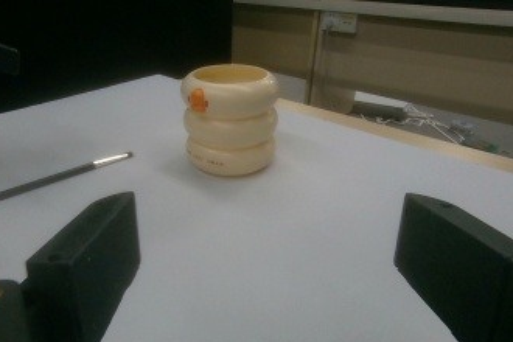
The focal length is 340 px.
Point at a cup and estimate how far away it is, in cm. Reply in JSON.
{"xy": [232, 118], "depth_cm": 32.8}
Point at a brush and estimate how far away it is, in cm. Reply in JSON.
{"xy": [61, 174], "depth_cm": 37.0}
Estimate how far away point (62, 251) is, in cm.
6.6
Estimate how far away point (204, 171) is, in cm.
37.5
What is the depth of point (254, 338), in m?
0.21
